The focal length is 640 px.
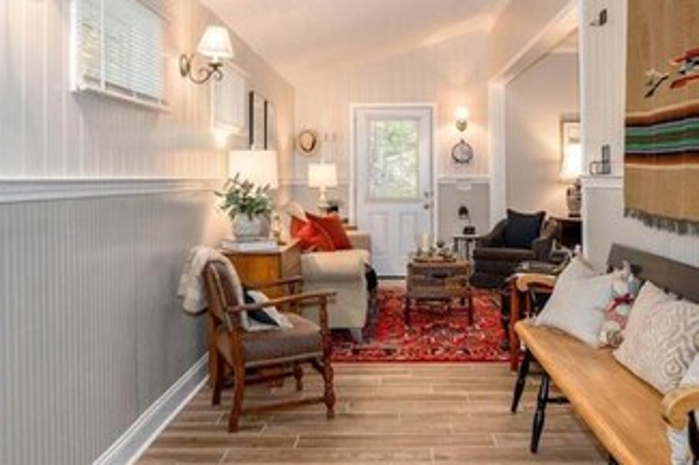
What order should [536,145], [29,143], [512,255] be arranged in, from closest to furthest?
[29,143], [512,255], [536,145]

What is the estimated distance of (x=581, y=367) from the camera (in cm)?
250

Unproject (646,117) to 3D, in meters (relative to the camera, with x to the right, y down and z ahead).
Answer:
(1.28, -0.50, 2.76)

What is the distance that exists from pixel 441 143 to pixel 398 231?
4.08 feet

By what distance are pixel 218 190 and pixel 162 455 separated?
2011 mm

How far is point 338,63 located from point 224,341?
522 cm

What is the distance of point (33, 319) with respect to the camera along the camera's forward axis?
7.29 ft

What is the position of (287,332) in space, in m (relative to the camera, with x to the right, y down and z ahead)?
(-0.33, 0.52, 3.39)

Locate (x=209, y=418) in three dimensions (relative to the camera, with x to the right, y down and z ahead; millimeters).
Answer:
(-741, 985, 3434)

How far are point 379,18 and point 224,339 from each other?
377 centimetres

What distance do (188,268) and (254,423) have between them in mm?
882

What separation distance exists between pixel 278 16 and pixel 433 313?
116 inches

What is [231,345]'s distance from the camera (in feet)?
10.8

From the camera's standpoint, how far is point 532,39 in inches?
206

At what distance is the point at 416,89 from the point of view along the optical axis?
26.6 feet

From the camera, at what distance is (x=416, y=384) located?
395 centimetres

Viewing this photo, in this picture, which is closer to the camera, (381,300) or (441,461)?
(441,461)

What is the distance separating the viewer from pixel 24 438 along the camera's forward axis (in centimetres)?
214

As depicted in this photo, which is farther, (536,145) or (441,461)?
(536,145)

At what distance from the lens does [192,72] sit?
13.0 feet

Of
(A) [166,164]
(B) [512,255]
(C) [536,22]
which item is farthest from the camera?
(B) [512,255]

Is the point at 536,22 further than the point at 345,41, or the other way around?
the point at 345,41

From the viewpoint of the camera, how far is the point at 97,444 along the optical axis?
8.72ft
